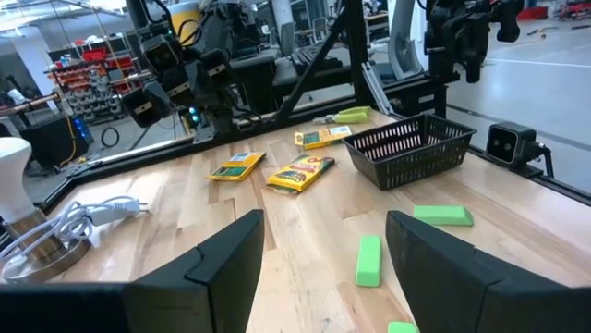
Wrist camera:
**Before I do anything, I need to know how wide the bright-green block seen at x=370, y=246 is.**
Just about 0.025 m.

